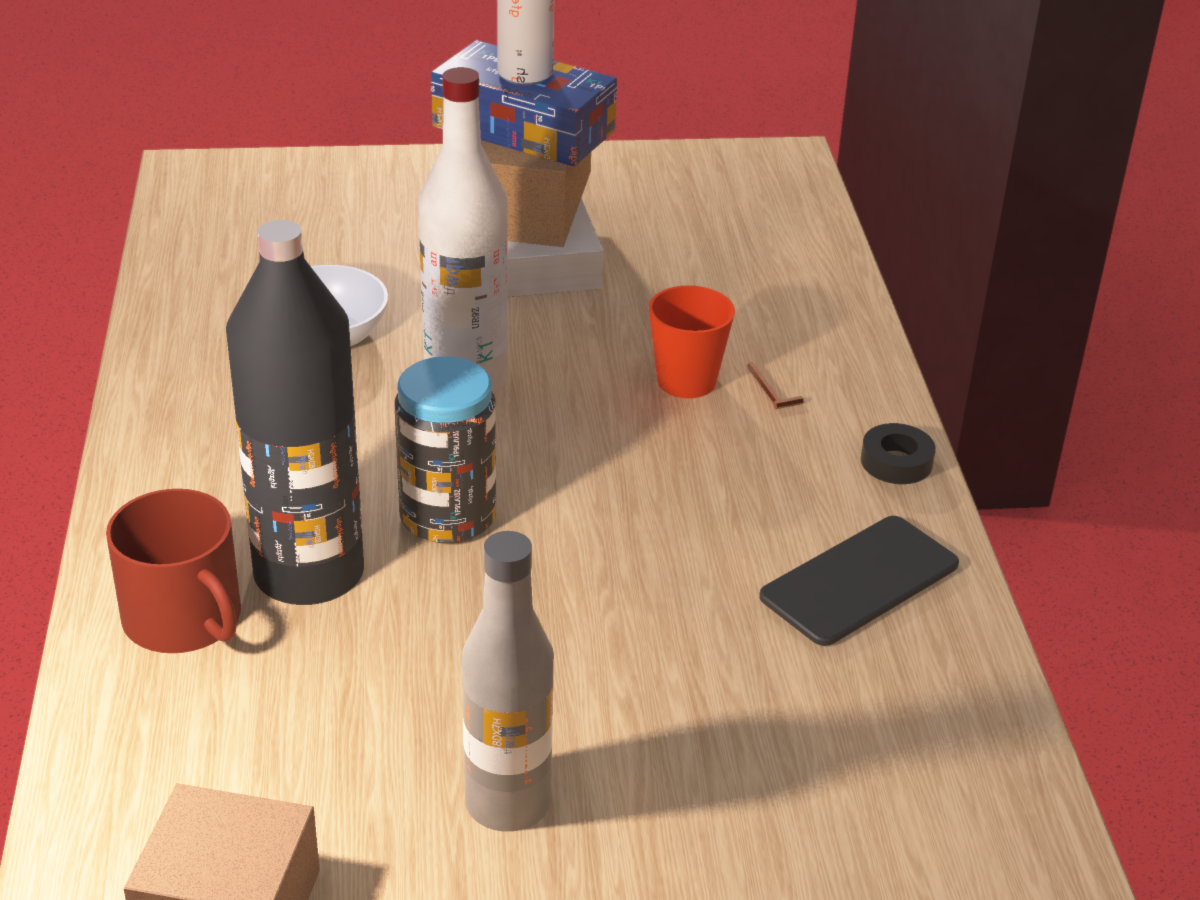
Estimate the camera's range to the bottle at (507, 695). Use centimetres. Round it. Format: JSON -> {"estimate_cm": 119}
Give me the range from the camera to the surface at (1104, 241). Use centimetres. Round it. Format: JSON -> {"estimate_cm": 252}
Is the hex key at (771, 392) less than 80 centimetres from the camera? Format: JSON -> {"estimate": false}
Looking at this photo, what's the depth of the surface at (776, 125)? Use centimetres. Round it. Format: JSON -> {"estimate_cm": 376}
